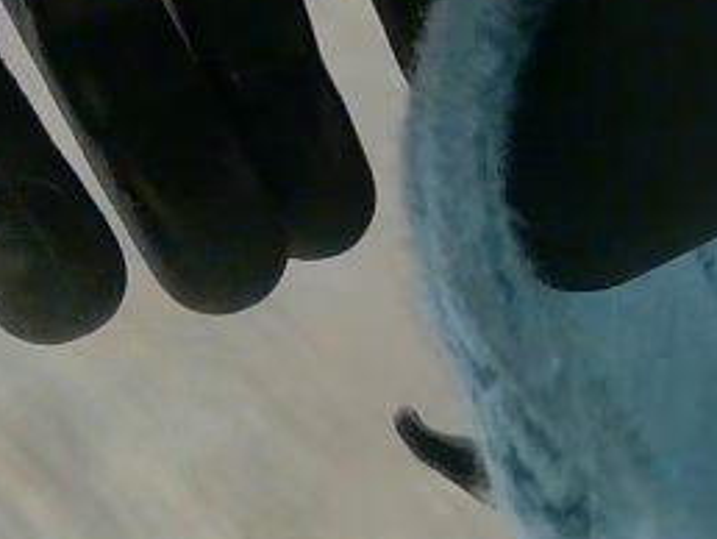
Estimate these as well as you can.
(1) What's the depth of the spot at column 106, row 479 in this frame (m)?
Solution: 0.570 m
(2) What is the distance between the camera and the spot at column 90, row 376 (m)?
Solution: 0.575 m
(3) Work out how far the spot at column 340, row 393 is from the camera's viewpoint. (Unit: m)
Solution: 0.566 m
